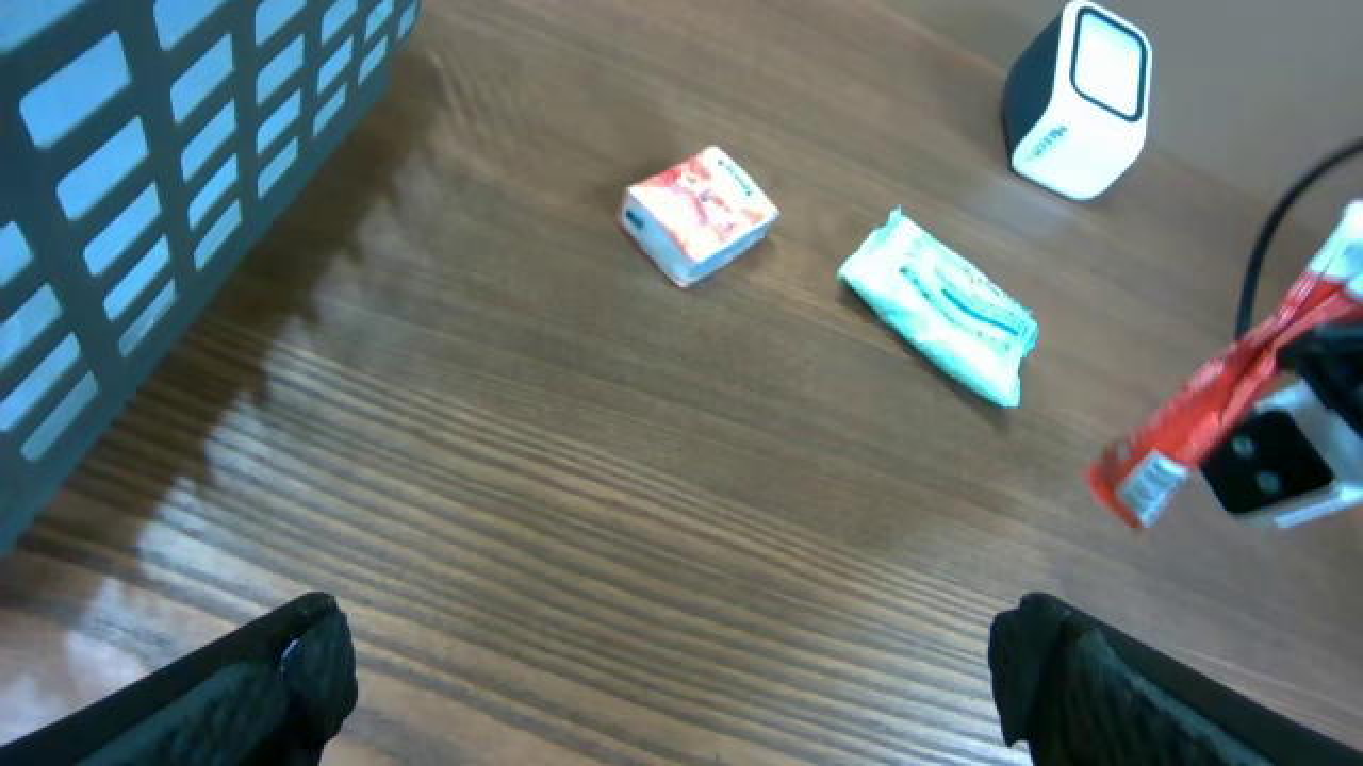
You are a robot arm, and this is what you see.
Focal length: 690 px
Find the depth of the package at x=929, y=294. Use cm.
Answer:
38.6 cm, roughly.
